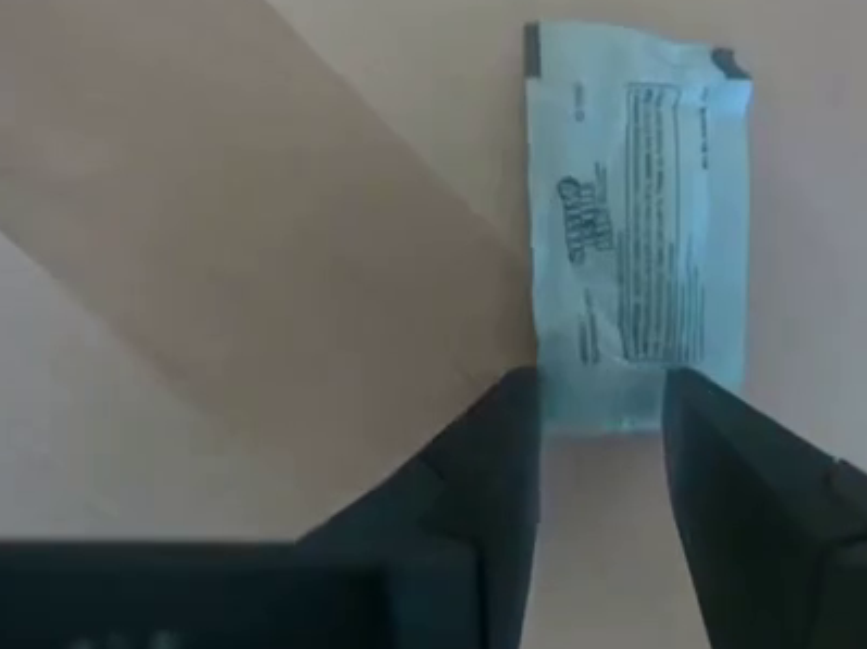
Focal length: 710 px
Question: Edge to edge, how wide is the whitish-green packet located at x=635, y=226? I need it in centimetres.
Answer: roughly 3.3 cm

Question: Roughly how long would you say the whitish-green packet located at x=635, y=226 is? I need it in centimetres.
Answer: roughly 5.9 cm

